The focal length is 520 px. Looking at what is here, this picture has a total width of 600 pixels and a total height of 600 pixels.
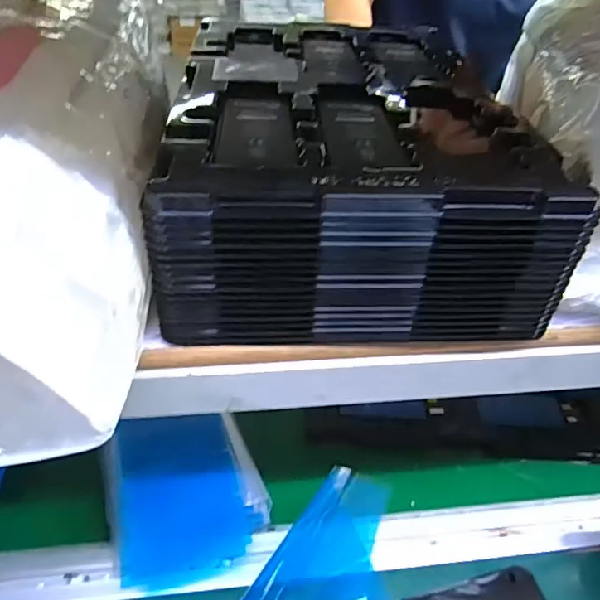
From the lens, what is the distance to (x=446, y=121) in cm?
32.6

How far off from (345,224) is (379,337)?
3.32 inches

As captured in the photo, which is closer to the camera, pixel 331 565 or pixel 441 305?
pixel 441 305

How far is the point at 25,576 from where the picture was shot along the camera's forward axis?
1.395 feet

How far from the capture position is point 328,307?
294 millimetres

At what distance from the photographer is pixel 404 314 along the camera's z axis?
30.4 centimetres

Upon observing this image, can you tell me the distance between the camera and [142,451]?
450 millimetres

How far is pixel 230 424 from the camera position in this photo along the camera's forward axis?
49.0cm

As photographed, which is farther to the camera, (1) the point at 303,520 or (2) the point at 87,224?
(1) the point at 303,520

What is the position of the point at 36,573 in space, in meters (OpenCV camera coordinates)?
(-0.211, 0.218, 0.427)

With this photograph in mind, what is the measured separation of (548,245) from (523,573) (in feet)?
0.98

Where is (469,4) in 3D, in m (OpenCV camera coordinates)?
(0.258, -0.449, 0.770)

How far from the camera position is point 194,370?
309 millimetres

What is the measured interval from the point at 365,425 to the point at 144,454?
22.8cm

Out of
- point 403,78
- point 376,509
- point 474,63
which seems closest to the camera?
point 403,78

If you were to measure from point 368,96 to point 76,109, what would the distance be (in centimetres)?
19.2

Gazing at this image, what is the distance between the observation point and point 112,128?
26.6cm

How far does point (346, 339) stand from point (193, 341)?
0.09 m

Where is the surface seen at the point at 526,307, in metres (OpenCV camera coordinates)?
(0.135, 0.004, 0.309)

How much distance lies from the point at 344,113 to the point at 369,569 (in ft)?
1.13

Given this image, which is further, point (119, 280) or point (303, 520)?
point (303, 520)

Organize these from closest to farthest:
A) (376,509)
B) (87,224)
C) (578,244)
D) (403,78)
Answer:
(87,224), (578,244), (403,78), (376,509)

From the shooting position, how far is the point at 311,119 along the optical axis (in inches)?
12.66
